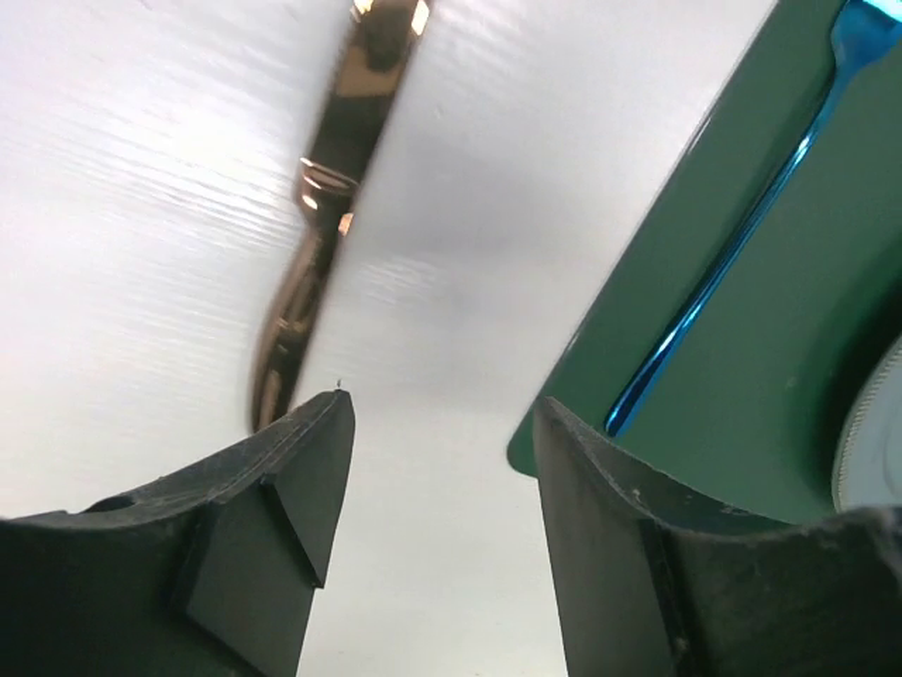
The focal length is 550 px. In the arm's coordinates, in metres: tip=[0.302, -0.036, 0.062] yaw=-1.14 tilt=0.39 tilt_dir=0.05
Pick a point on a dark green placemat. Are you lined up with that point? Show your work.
Dark green placemat: at (740, 419)
Where the gripper would land: (421, 303)
Offset right in the image ≈ 0.145 m
Offset up in the image ≈ -0.069 m
Image right, in the arm's axes = (cos(yaw), sin(yaw)) = (cos(-1.14), sin(-1.14)) = (0.418, -0.909)
Image up, in the arm's axes = (-sin(yaw), cos(yaw)) = (0.909, 0.418)
Move = offset right · image right + offset up · image up = 0.145 · (0.418, -0.909) + (-0.069) · (0.909, 0.418) = (-0.002, -0.161) m
Goal = tip + move = (0.302, -0.036) + (-0.002, -0.161) = (0.300, -0.197) m
Distance to move = √((-0.002)² + (-0.161)²) = 0.161 m
Lined up (within 0.02 m)? 0.161 ≥ 0.02, so no
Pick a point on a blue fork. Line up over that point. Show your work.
Blue fork: at (866, 31)
Where the gripper would land: (421, 303)
Offset right in the image ≈ 0.140 m
Offset up in the image ≈ 0.086 m
Image right, in the arm's axes = (cos(yaw), sin(yaw)) = (cos(-1.14), sin(-1.14)) = (0.418, -0.909)
Image up, in the arm's axes = (-sin(yaw), cos(yaw)) = (0.909, 0.418)
Move = offset right · image right + offset up · image up = 0.140 · (0.418, -0.909) + 0.086 · (0.909, 0.418) = (0.137, -0.091) m
Goal = tip + move = (0.302, -0.036) + (0.137, -0.091) = (0.439, -0.127) m
Distance to move = √(0.137² + (-0.091)²) = 0.164 m
Lined up before moving (within 0.02 m)? 0.164 ≥ 0.02, so no
